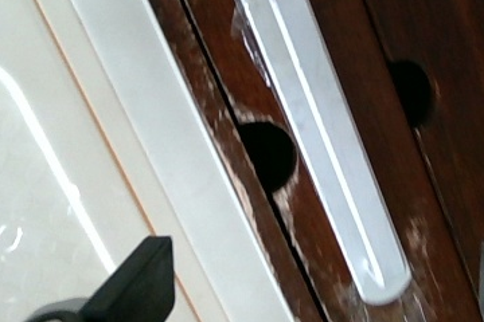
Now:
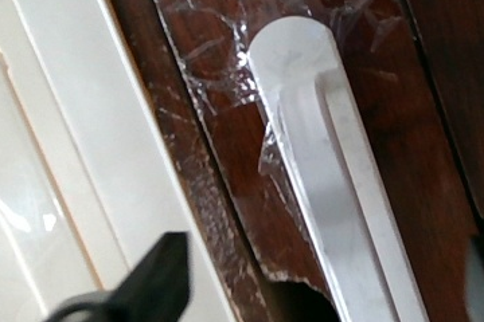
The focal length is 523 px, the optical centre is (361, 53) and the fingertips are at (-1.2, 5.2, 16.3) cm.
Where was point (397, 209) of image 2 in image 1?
[334, 60]
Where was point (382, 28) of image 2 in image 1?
out of view
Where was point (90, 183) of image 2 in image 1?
[92, 48]
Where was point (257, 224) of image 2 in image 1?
[230, 77]
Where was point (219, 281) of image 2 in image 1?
[203, 124]
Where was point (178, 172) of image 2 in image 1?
[166, 37]
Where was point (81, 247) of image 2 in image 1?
[85, 103]
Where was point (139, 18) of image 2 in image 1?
out of view
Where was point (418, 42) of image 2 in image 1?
out of view
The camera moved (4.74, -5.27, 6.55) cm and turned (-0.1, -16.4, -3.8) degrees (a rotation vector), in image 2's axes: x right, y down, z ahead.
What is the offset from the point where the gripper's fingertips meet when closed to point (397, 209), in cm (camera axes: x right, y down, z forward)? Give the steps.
Same point in image 1: (334, 60)
Lens distortion: small
Corrected for the turn = (334, 60) rotated by (0.1, 16.4, 3.8) degrees = (486, 62)
Shift in y = 62 - 209 = -147 px
Pixels from centre = 62 - 53 = 9 px
Depth = (focal length × move down - pixels from centre × move ahead) / shift = (523 × (-5.27) - 9 × 6.55) / (-147) = (-2756.21 - 58.95) / (-147) = -2815.16 / (-147) = 19.2 cm
Right of the camera = (x - centre x) × depth / focal length = (397 - 361) × 19.2 / 523 = 1.3 cm
Down from the camera = (y - centre y) × depth / focal length = (209 - 53) × 19.2 / 523 = 5.7 cm
From the fingertips = (right, down, depth) - fingertips = (1.3, 5.7, 19.2) - (-1.2, 5.2, 16.3) = (2.5, 0.5, 2.9) cm
If I closed now, would that point be between the fingertips? no
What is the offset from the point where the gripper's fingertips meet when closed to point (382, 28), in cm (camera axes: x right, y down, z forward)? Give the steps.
Same point in image 1: out of view, so can't triangulate
Depth by eye ≈ 18.5 cm
Right of the camera = (x - centre x) × depth / focal length = (382 - 361) × 18.5 / 523 = 0.7 cm
Down from the camera = (y - centre y) × depth / focal length = (28 - 53) × 18.5 / 523 = -0.9 cm
From the fingertips = (right, down, depth) - fingertips = (0.7, -0.9, 18.5) - (-1.2, 5.2, 16.3) = (1.9, -6.1, 2.2) cm
If I closed now, would that point be between the fingertips? no
